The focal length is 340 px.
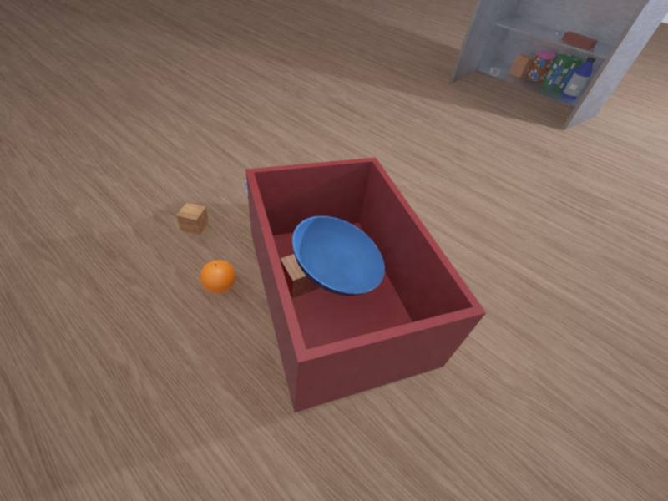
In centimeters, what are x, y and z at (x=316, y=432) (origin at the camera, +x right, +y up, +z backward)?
(-2.5, -26.2, -49.3)

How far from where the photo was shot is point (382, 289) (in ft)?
2.226

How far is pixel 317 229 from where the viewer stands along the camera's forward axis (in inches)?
25.65

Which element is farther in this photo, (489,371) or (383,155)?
(383,155)

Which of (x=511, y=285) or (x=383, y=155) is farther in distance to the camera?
(x=383, y=155)

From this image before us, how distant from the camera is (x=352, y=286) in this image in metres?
0.613

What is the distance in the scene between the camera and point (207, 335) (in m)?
0.575

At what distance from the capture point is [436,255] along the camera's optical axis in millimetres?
526

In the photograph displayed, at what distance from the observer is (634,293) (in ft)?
2.466

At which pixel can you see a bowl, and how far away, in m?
[337,255], 0.659 m

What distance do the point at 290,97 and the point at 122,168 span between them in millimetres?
630

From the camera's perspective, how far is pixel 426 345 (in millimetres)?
477

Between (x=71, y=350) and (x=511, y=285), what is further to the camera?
(x=511, y=285)

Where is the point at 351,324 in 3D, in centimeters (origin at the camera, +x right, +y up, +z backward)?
(3.2, -13.3, -61.6)

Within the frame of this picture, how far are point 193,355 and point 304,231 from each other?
10.89 inches

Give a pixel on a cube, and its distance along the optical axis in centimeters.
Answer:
(193, 218), 69.8 centimeters

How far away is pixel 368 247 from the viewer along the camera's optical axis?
0.662 meters

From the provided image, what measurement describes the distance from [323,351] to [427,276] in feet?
0.802

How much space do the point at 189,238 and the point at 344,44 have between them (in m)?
1.439
